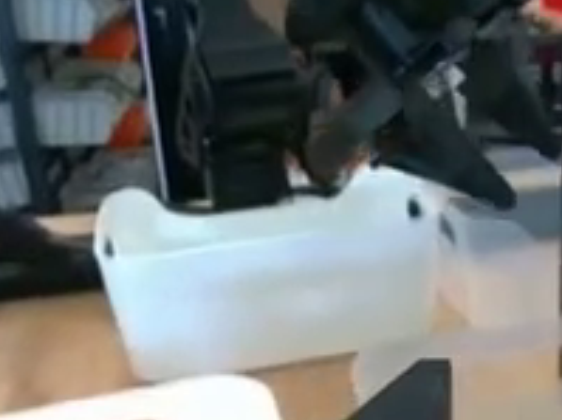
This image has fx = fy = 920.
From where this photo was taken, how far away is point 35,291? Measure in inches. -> It's roughly 26.0 inches from the lens.
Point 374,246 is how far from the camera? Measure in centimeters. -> The camera is 50.8 centimeters from point 374,246.
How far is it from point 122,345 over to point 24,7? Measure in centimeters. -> Straight line: 195.0 centimeters.
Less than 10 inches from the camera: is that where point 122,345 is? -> no
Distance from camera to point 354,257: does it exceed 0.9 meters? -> no
